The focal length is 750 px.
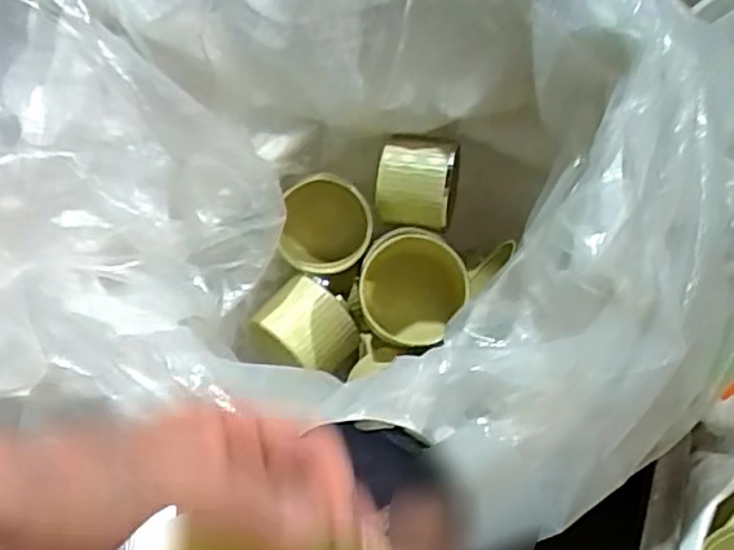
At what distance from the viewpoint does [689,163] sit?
52.6cm

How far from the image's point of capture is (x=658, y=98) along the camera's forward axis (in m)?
0.539

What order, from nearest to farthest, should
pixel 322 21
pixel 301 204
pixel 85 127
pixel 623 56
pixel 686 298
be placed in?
1. pixel 686 298
2. pixel 623 56
3. pixel 85 127
4. pixel 322 21
5. pixel 301 204

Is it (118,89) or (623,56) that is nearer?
(623,56)

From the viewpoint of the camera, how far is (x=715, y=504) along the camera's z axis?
0.587 meters

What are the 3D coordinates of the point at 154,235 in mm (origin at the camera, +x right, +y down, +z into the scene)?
(-183, -34, 644)

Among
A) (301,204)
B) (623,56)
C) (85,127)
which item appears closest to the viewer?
(623,56)

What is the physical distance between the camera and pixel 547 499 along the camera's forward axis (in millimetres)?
509

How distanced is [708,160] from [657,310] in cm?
12.1

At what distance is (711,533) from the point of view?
1.923ft

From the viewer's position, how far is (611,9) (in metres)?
0.577

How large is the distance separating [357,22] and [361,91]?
80mm

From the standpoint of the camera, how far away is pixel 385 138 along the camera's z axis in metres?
0.850

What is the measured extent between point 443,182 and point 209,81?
28.9cm

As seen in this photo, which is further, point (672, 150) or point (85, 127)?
point (85, 127)

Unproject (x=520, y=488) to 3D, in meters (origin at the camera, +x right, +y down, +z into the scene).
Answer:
(0.106, 0.148, 0.519)

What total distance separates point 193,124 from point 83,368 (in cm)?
34.7

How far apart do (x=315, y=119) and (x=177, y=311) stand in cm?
34.9

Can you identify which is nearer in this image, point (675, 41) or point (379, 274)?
point (675, 41)

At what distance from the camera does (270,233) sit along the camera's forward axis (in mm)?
780

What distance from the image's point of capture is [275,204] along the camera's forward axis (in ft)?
2.560

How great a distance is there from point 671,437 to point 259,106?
0.582m

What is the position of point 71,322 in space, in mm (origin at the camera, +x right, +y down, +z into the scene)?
(-201, 32, 510)
